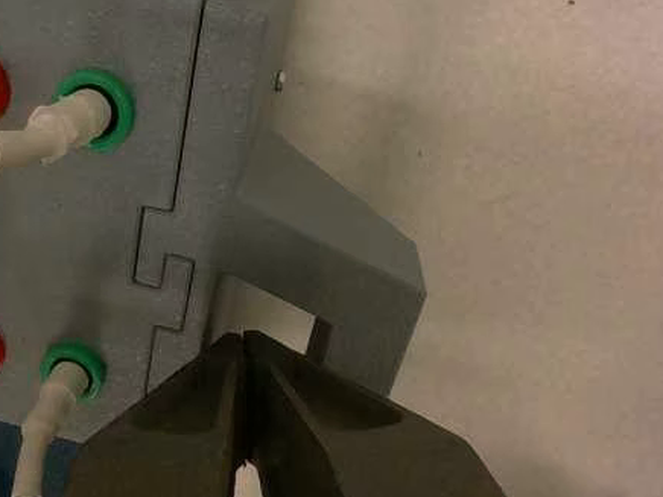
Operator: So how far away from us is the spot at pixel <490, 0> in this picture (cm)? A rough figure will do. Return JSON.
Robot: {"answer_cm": 13}
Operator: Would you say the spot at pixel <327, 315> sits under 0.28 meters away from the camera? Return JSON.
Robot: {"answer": true}
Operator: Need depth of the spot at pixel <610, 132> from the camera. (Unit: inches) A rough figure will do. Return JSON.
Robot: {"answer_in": 5}
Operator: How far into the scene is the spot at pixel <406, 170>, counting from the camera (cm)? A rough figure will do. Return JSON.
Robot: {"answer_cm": 14}
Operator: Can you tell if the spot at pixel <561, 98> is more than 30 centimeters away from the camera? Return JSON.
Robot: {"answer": false}
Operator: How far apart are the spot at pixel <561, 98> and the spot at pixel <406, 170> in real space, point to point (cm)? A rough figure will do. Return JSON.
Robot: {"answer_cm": 3}
